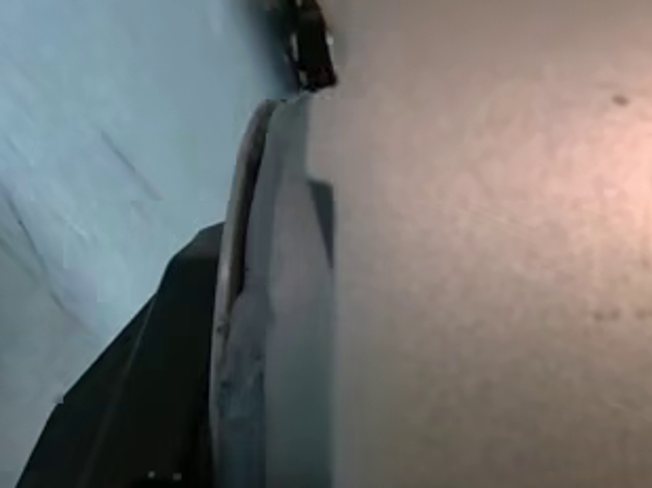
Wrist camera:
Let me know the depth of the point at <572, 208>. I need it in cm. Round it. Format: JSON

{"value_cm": 6}

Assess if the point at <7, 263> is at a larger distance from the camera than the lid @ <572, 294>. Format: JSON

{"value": true}

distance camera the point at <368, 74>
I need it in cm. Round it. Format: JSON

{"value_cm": 7}

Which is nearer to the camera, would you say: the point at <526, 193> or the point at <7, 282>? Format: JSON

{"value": "point at <526, 193>"}

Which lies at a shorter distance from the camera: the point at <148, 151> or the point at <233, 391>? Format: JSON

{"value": "point at <233, 391>"}

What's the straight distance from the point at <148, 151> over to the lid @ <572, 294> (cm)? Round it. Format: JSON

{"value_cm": 18}

